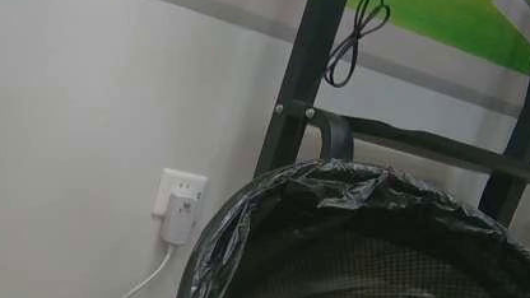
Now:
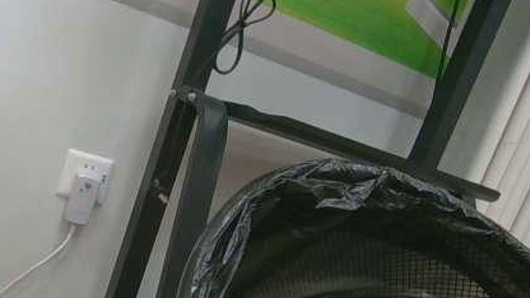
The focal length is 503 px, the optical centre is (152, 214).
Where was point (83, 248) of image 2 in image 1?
[178, 268]
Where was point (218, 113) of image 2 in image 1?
[342, 130]
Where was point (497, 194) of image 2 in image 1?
out of view
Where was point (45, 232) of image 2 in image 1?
[141, 254]
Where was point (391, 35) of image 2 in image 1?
[478, 31]
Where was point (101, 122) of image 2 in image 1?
[195, 140]
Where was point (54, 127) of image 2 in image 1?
[149, 148]
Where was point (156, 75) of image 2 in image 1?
[248, 89]
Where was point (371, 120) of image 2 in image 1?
[457, 119]
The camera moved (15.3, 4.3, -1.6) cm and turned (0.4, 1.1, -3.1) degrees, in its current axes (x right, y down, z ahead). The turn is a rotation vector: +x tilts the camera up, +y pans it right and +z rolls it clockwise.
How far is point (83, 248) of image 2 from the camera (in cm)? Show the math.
In image 1: (178, 268)
Lens distortion: small
Without the rotation = (178, 268) rotated by (-0.4, -1.1, 3.1) degrees = (165, 273)
Disparity in x = 165 - 83 = 82 px
Pixels from centre = 165 - 152 = 13 px
Depth = (focal length * move right - pixels from centre * move ahead) / disparity = (503 * 15.3 - 13 * (-1.6)) / 82 = (7695.9 - (-20.8)) / 82 = 7716.7 / 82 = 94.1 cm
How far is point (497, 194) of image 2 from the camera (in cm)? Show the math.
In image 1: out of view, so can't triangulate
Depth by eye ≈ 77.5 cm
